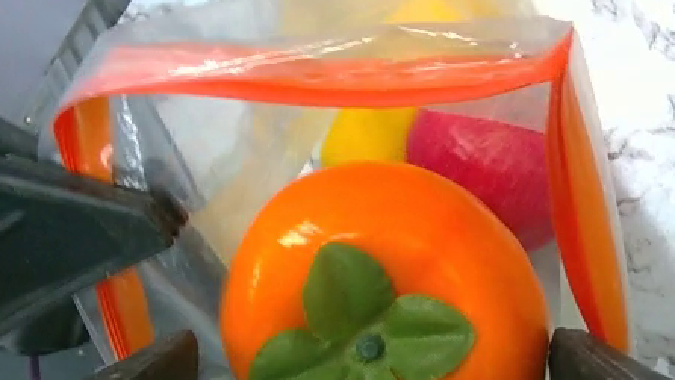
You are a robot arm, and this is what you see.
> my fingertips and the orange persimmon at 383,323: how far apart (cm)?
1.9 cm
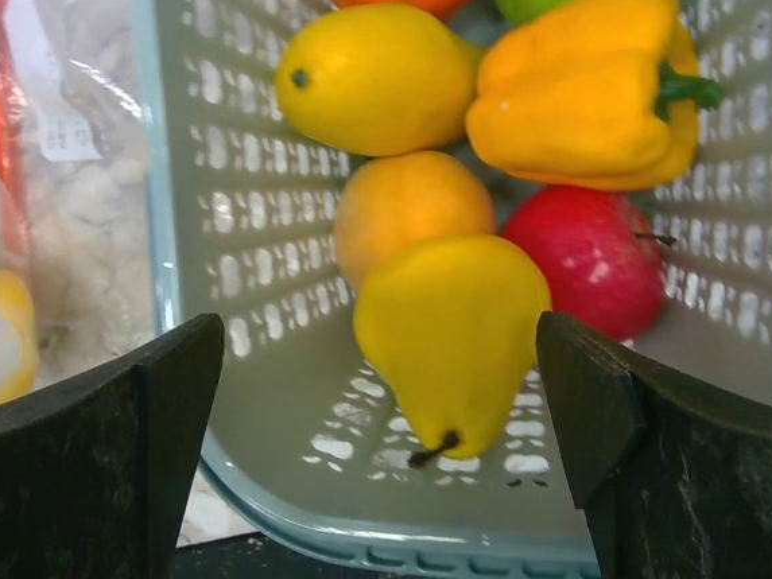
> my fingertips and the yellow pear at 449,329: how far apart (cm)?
3.4 cm
